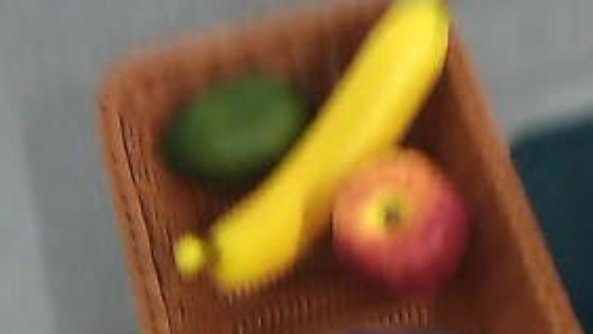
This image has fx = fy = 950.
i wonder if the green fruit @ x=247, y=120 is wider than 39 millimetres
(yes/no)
Yes.
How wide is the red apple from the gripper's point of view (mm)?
~67 millimetres.
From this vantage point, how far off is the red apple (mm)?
~455 millimetres.
